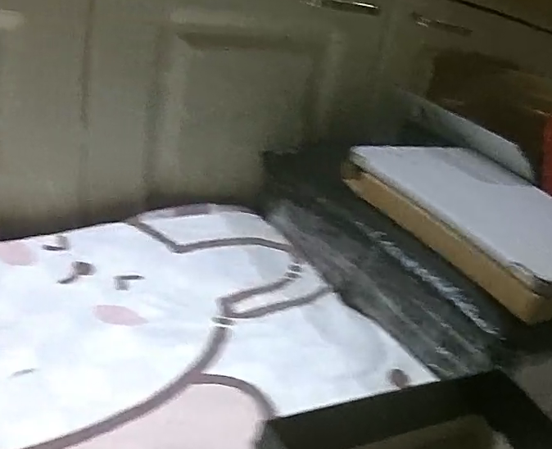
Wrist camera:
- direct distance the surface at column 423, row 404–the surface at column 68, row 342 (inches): 10.4
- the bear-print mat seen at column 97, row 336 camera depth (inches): 17.8
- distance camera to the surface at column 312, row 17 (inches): 25.8
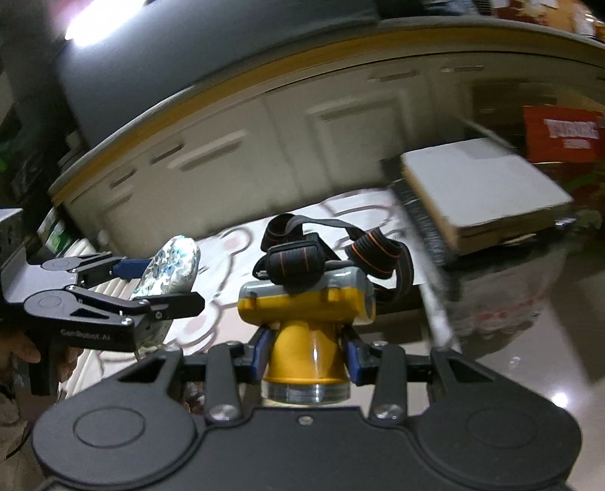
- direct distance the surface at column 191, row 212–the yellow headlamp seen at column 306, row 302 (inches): 26.5
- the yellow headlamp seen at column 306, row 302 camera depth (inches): 4.5
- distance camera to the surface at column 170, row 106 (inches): 18.8
